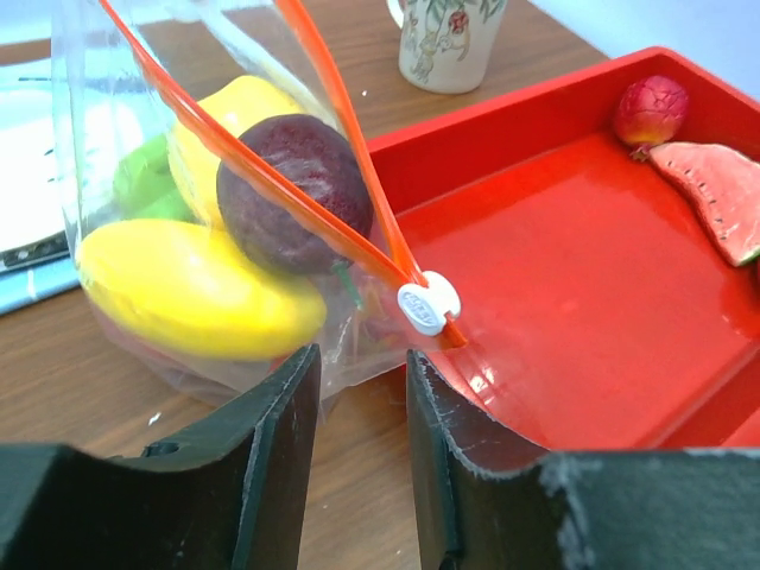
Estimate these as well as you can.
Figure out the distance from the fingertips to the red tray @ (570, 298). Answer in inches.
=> about 10.5 inches
